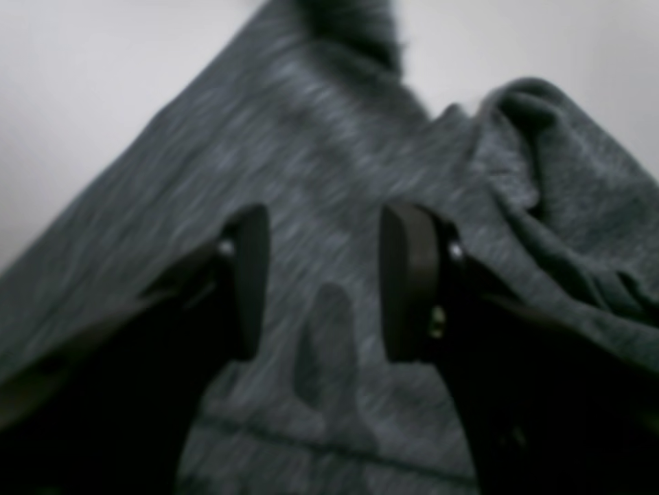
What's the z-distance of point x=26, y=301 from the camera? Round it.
13 cm
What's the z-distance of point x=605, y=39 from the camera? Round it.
20 cm
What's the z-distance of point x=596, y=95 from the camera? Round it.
19 cm
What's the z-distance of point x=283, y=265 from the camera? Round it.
15 cm
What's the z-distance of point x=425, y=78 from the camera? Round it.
17 cm
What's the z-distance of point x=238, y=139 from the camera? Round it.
15 cm
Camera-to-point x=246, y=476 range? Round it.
13 cm
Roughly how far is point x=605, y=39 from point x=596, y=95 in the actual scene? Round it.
4 cm
